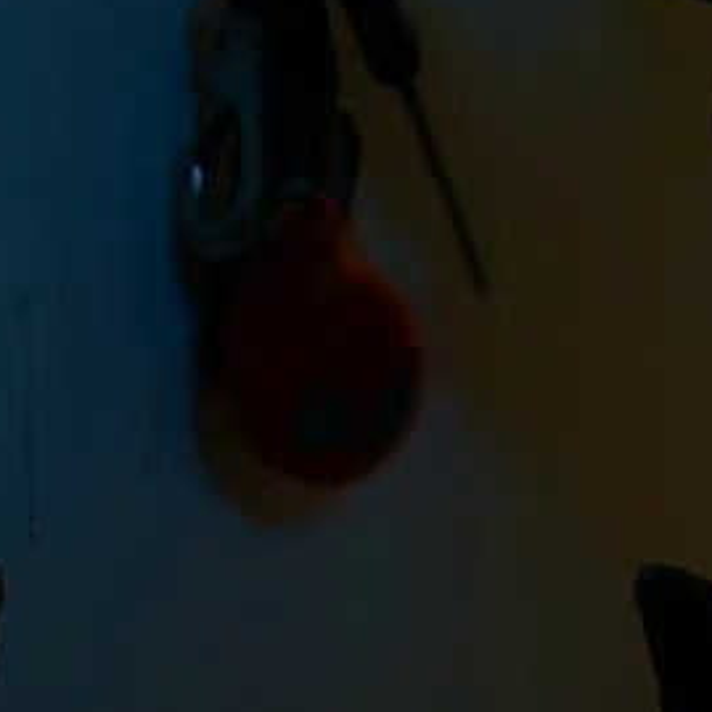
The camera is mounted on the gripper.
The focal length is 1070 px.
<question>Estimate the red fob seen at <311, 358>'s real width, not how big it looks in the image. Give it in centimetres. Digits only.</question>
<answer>3.8</answer>
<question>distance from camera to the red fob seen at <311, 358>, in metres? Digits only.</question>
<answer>0.190</answer>
